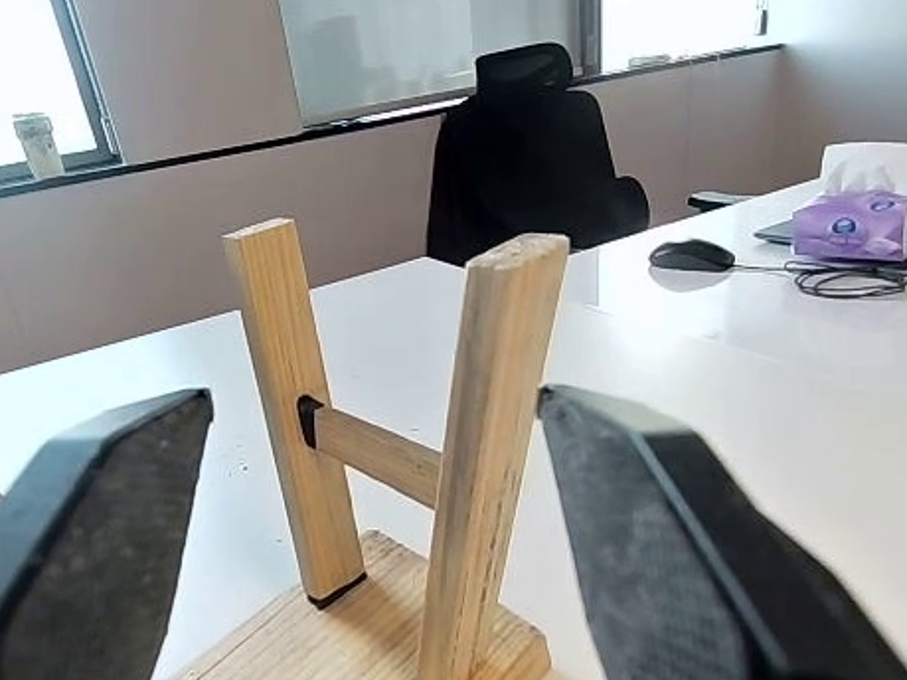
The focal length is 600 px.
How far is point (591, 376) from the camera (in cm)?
56.4
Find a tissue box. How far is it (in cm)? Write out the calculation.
Pixel: (866, 226)
Edge pixels: (862, 193), (869, 259)
Size in the image = √((869 − 862)² + (259 − 193)²) = 66 px
Actual size ≈ 7.6 cm
Distance from the camera = focal length × actual size ÷ size in the image = 600 × 7.6 ÷ 66 = 69.1 cm
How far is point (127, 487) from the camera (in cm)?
7.4
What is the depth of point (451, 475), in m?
0.18
